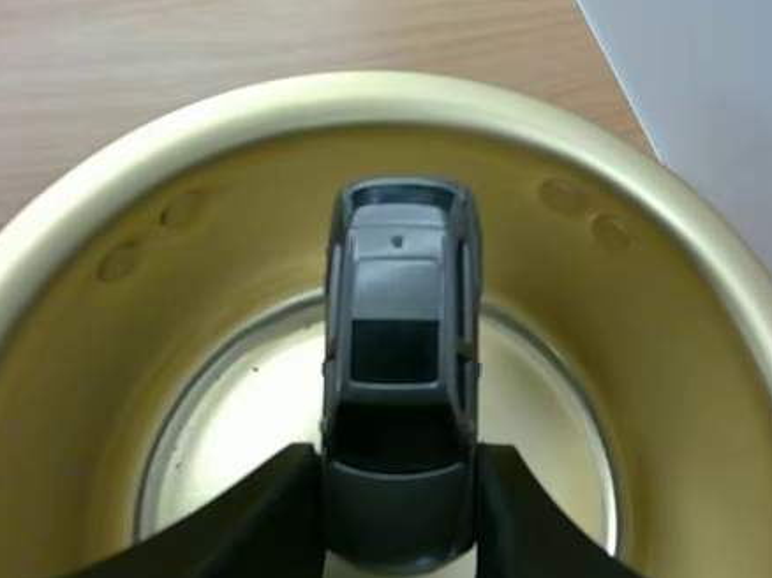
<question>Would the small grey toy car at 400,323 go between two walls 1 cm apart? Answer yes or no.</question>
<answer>No.</answer>
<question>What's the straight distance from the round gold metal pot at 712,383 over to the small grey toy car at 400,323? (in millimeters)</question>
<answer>74 mm.</answer>
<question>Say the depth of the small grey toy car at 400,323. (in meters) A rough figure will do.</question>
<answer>0.11 m.</answer>
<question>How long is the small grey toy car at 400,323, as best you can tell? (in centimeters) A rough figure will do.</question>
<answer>7 cm.</answer>
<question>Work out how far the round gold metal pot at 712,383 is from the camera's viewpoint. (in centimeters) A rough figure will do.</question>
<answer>14 cm.</answer>
